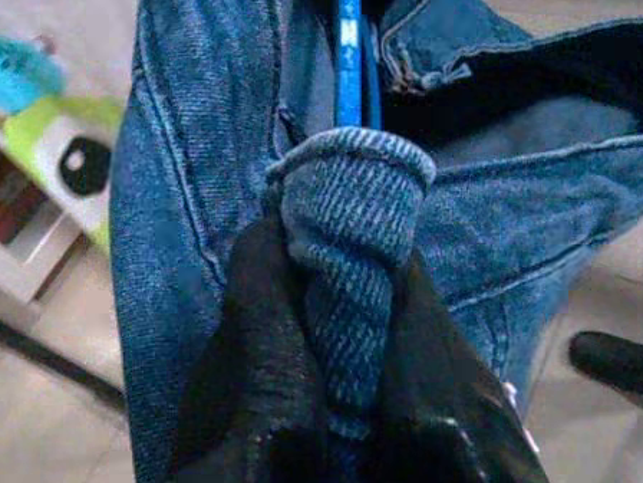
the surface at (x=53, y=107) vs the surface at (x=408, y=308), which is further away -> The surface at (x=53, y=107) is further.
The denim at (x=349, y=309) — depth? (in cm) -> About 6.6 cm from the camera.
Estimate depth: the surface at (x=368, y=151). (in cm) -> Looks like 7.0 cm.
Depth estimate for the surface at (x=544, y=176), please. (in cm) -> Maybe 12.6 cm.
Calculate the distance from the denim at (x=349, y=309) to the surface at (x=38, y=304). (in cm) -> Estimated: 120.4 cm.
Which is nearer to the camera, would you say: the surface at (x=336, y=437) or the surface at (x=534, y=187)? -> Looks like the surface at (x=336, y=437).
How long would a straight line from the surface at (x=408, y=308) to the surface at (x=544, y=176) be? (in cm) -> 7.2 cm
